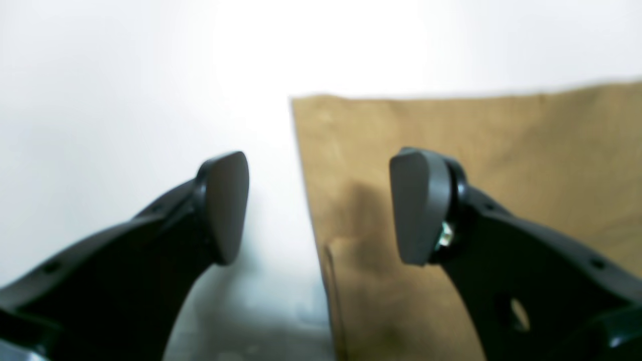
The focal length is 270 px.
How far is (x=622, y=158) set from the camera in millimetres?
176

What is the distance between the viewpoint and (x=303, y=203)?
0.583 ft

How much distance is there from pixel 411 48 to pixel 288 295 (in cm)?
17.8

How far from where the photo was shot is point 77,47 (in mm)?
151

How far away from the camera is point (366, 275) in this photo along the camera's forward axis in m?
0.186

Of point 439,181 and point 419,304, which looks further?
point 419,304

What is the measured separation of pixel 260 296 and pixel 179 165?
103 millimetres

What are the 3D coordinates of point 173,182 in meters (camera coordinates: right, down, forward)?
(-0.096, 0.000, 0.171)

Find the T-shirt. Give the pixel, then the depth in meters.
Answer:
[527, 160], 0.174 meters

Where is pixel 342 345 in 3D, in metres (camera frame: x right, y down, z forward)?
(0.011, 0.116, 0.194)

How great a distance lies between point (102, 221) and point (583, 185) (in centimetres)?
31.5

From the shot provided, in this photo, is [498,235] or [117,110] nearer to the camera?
[498,235]

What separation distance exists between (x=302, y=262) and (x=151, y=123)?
0.421 ft

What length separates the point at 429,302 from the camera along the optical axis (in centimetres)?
19.3

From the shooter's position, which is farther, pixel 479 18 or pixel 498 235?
pixel 479 18

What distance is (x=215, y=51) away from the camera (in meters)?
0.155

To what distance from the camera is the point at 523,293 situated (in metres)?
0.062

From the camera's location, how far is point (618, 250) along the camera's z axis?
0.190 meters
